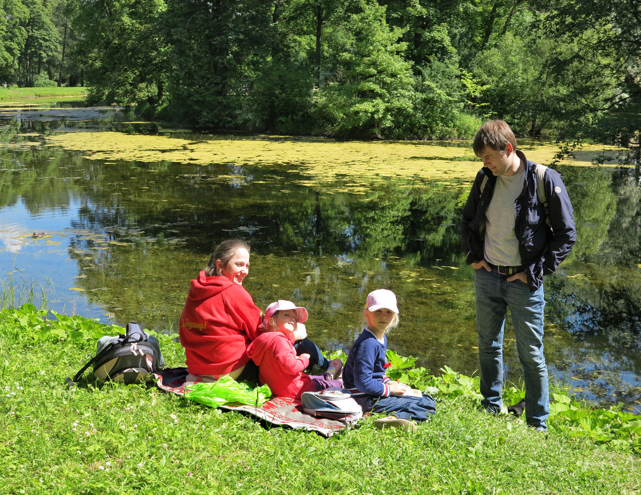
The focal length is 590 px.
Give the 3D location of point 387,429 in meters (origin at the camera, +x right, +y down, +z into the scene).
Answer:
(0.39, 1.05, 3.41)

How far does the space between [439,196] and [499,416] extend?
10.4 meters

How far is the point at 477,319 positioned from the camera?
158 inches

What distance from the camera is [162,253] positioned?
8.79 m

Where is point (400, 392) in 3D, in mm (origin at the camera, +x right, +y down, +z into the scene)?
(502, 910, 3703)

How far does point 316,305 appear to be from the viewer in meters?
6.83

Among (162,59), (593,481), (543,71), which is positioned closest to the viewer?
(593,481)

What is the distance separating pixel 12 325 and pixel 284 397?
9.12 feet

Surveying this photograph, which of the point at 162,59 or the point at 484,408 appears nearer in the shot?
the point at 484,408

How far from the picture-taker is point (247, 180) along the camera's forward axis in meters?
15.6

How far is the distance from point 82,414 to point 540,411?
280 centimetres

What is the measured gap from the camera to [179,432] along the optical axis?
10.5ft

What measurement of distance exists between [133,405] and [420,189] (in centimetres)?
1193

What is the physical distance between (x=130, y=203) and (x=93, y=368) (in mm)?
8932

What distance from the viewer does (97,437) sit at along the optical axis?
10.2 feet

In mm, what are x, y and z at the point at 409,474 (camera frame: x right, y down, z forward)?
(441, 1124, 2916)

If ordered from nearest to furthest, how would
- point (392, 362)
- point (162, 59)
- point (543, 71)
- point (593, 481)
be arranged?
1. point (593, 481)
2. point (392, 362)
3. point (543, 71)
4. point (162, 59)

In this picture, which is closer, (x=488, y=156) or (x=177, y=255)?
(x=488, y=156)

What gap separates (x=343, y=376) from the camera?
153 inches

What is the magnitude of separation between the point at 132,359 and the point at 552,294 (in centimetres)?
547

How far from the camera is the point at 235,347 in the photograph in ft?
12.9

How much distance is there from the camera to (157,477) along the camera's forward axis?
2.77 meters

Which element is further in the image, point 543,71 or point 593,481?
point 543,71
